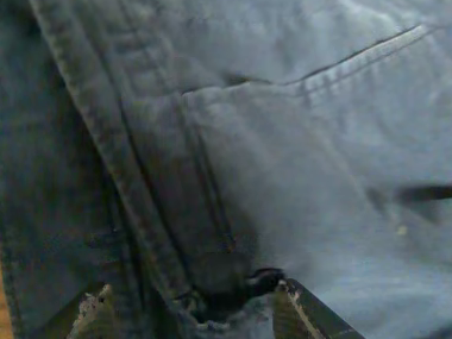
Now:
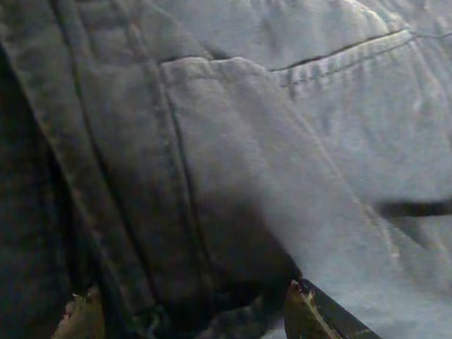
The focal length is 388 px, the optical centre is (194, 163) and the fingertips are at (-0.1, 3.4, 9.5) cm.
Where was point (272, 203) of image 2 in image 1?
[282, 197]
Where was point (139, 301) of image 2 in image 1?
[178, 287]
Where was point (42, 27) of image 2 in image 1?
[94, 73]
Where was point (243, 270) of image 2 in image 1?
[264, 256]
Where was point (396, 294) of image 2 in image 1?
[401, 267]
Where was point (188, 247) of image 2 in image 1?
[217, 238]
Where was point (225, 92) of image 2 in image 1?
[236, 111]
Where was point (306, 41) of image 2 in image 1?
[316, 53]
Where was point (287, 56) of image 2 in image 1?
[299, 69]
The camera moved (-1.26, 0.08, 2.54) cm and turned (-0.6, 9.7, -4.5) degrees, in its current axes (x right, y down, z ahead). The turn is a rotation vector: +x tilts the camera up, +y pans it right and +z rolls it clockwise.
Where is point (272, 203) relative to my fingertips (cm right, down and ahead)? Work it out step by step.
Match in image 1: (282, 197)
Lens distortion: small
With the camera's turn undone = (282, 197) rotated by (0.6, -9.7, 4.5) degrees = (212, 196)
Disparity in x = 212 - 272 = -60 px
Pixels from centre = 212 - 194 = 18 px
Depth = (focal length × move right - pixels from centre × move ahead) / disparity = (388 × (-1.26) - 18 × 2.54) / (-60) = (-488.88 - 45.72) / (-60) = -534.6 / (-60) = 8.9 cm
Right of the camera = (x - centre x) × depth / focal length = (272 - 194) × 8.9 / 388 = 1.8 cm
Down from the camera = (y - centre y) × depth / focal length = (203 - 163) × 8.9 / 388 = 0.9 cm
Offset = (right, down, depth) - fingertips = (1.8, 0.9, 8.9) - (-0.1, 3.4, 9.5) = (1.9, -2.5, -0.6) cm
Would the fingertips close on that exact spot? no
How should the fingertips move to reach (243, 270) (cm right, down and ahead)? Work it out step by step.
Match in image 1: (264, 256)
Lens distortion: small
With the camera's turn undone = (264, 256) rotated by (0.6, -9.7, 4.5) degrees = (190, 253)
Disparity in x = 190 - 243 = -53 px
Pixels from centre = 190 - 194 = -4 px
Depth = (focal length × move right - pixels from centre × move ahead) / disparity = (388 × (-1.26) - (-4) × 2.54) / (-53) = (-488.88 - (-10.16)) / (-53) = -478.72 / (-53) = 9.0 cm
Right of the camera = (x - centre x) × depth / focal length = (243 - 194) × 9.0 / 388 = 1.1 cm
Down from the camera = (y - centre y) × depth / focal length = (270 - 163) × 9.0 / 388 = 2.5 cm
Offset = (right, down, depth) - fingertips = (1.1, 2.5, 9.0) - (-0.1, 3.4, 9.5) = (1.2, -0.9, -0.5) cm
Would the fingertips close on that exact spot? maybe
